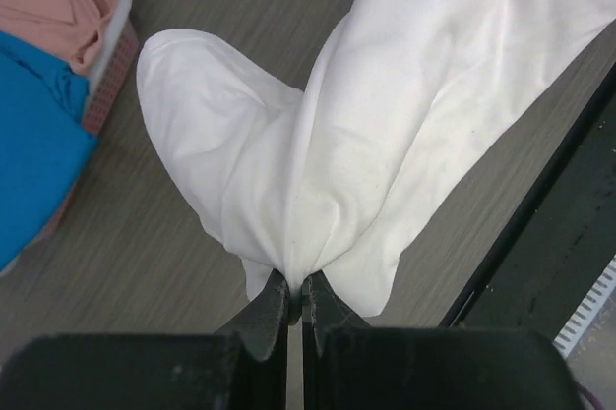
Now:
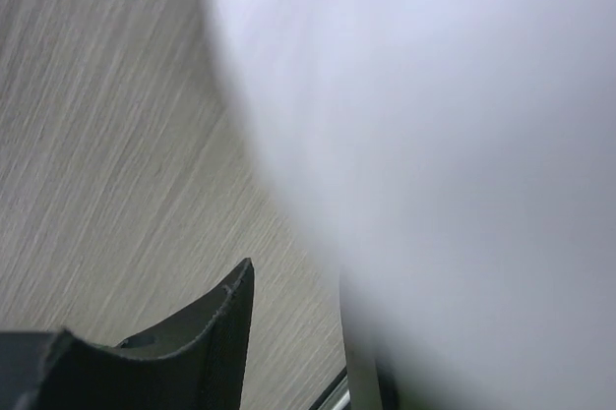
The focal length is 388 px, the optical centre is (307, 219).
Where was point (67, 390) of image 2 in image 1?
on the gripper
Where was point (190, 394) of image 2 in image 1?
on the gripper
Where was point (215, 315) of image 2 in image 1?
on the gripper
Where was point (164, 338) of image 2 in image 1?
on the gripper
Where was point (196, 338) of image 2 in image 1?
on the gripper
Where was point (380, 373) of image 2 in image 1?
on the gripper
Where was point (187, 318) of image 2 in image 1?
on the gripper
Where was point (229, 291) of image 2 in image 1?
on the gripper
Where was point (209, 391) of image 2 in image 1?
on the gripper
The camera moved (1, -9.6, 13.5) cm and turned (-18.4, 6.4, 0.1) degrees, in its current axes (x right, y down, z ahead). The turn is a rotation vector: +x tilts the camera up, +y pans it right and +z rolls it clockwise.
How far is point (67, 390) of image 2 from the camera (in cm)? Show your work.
Match in image 1: it moves with the camera, so can't triangulate
Estimated depth ~ 3.5 cm
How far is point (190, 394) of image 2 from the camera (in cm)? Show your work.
Match in image 1: it moves with the camera, so can't triangulate
Estimated depth ~ 6.1 cm
